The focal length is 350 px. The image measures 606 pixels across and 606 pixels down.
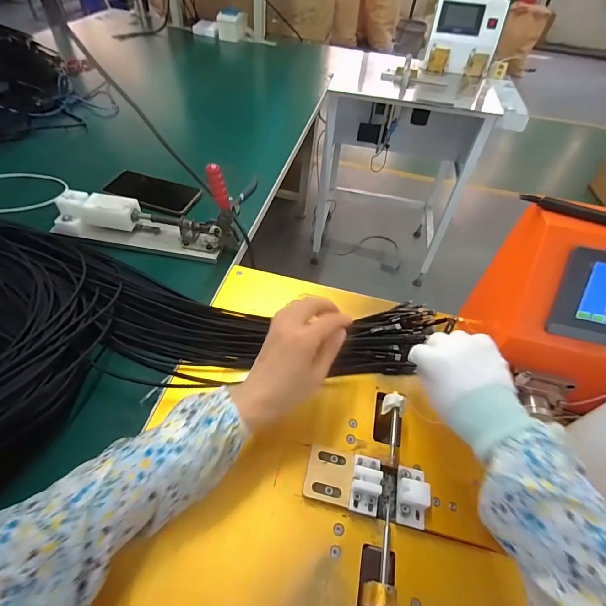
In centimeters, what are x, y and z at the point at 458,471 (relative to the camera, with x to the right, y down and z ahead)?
(15.9, 17.1, 35.6)

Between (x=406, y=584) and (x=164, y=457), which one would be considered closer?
(x=164, y=457)

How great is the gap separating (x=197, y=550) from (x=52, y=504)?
12.8 centimetres

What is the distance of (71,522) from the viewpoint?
0.235 m

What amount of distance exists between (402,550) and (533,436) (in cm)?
15.9

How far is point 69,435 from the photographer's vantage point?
35.9cm

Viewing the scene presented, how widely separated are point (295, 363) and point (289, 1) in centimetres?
155.3

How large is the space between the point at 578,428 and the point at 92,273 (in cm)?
60.4

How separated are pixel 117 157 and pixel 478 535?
3.459 feet

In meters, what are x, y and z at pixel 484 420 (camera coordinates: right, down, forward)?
(0.150, 0.097, 0.288)

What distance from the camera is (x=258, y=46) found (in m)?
1.302

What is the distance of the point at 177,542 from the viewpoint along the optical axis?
304 mm

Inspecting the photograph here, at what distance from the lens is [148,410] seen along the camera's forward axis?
0.378 meters

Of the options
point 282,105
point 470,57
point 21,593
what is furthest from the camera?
point 282,105

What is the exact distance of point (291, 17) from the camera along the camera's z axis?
4.424 feet

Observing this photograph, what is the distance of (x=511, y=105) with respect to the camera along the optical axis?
1183 mm

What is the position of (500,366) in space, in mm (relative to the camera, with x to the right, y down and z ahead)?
(183, 59, 323)

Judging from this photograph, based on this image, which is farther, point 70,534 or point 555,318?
point 555,318

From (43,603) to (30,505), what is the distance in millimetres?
59

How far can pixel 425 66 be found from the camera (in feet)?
3.977

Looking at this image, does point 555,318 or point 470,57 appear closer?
point 555,318

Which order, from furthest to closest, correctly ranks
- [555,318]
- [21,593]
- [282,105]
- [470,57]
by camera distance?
[282,105], [470,57], [555,318], [21,593]

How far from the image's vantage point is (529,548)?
0.245 metres
